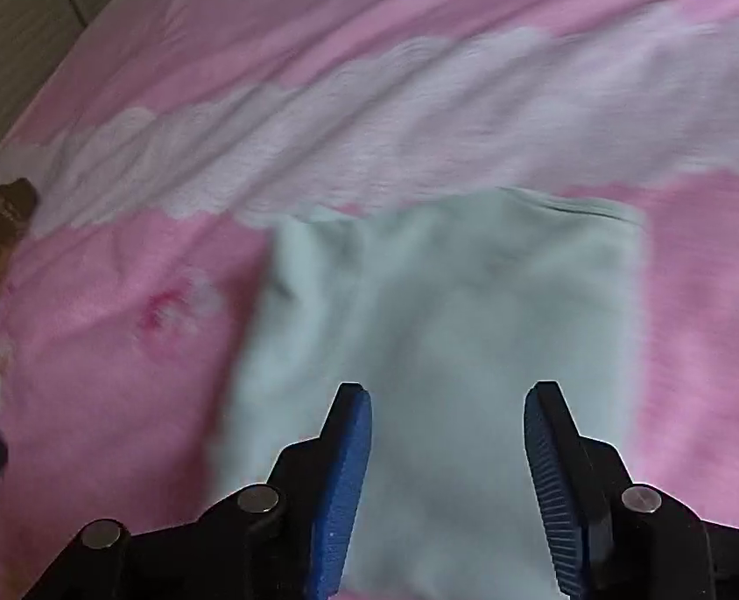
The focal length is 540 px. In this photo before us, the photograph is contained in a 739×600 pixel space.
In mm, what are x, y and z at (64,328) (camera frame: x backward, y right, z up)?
(-350, -224, -25)

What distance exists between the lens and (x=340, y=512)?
3.51 inches

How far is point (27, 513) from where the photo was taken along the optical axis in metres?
0.259

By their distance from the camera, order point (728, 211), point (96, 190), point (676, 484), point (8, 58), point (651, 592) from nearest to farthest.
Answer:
point (651, 592)
point (676, 484)
point (728, 211)
point (96, 190)
point (8, 58)

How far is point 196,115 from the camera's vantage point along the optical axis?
0.425 m

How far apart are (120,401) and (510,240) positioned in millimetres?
236

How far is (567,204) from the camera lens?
9.40 inches

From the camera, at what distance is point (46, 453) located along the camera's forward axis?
0.938ft

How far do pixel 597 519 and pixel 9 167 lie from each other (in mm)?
753

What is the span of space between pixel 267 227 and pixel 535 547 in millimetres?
240

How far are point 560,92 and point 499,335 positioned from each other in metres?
0.155

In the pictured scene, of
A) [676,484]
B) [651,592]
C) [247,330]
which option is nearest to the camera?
[651,592]

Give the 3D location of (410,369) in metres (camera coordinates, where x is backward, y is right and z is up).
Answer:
(-0.234, 0.017, -0.030)

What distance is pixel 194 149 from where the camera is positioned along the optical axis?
404 mm

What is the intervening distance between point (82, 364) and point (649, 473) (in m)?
0.329

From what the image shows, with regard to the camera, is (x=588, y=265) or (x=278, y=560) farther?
(x=588, y=265)

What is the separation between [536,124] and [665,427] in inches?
7.27

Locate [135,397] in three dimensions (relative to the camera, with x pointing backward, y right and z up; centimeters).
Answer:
(-29.1, -13.7, -5.8)

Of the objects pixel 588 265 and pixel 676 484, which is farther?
pixel 588 265

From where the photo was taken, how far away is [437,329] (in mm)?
241

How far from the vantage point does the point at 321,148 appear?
0.332 meters

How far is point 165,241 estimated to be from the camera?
36.0 cm

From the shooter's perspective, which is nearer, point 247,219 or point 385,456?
point 385,456
